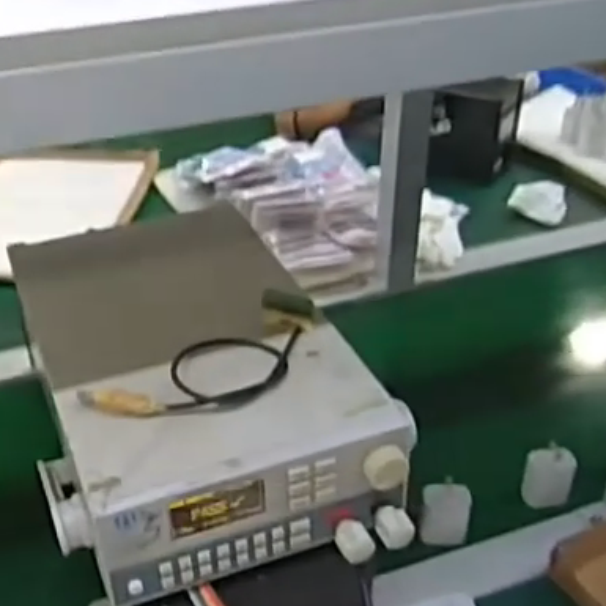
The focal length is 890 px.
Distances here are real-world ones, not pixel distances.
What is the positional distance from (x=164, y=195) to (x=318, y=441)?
791 millimetres

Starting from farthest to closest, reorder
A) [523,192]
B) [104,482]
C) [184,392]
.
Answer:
1. [523,192]
2. [184,392]
3. [104,482]

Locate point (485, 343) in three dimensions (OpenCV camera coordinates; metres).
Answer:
(0.201, 0.046, 0.994)

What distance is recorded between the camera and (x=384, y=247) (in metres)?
1.097

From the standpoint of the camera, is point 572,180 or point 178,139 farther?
point 178,139

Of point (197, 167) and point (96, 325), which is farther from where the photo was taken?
point (197, 167)

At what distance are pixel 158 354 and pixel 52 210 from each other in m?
0.675

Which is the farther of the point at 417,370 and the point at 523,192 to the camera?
the point at 523,192

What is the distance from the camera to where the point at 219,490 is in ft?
1.831

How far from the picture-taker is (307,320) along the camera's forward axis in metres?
0.676

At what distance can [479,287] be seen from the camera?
99.9 centimetres

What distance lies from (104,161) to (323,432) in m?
0.919

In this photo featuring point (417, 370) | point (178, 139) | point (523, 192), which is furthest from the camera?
point (178, 139)

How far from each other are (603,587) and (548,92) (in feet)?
3.371

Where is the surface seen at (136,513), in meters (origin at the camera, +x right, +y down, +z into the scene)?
(-0.101, 0.128, 0.533)

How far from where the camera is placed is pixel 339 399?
602mm

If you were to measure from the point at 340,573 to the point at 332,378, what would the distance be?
0.133m

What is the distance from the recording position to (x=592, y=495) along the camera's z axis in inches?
31.56

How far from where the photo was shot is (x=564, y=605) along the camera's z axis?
705 millimetres

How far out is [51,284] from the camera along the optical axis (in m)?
0.739

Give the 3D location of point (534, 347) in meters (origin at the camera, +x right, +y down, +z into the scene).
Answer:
(0.245, 0.047, 0.954)

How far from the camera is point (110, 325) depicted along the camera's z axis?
69.7cm

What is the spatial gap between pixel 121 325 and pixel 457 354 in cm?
45.4
